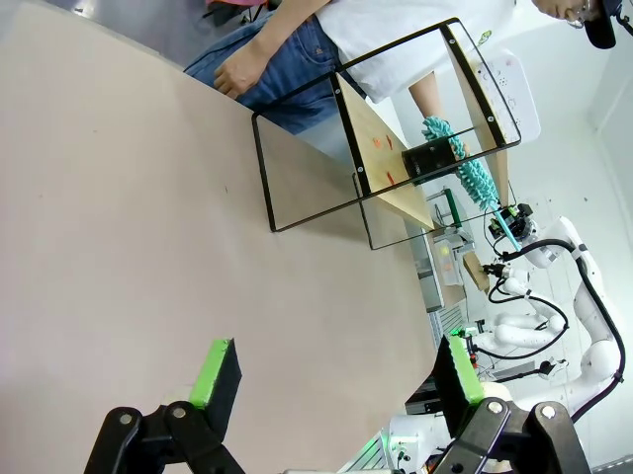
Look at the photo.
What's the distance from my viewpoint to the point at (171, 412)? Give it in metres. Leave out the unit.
0.090
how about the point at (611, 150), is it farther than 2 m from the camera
yes
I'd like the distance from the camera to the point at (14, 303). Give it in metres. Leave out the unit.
0.196
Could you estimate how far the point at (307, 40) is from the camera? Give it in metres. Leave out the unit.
0.659
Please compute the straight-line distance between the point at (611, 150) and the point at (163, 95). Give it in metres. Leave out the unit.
3.856
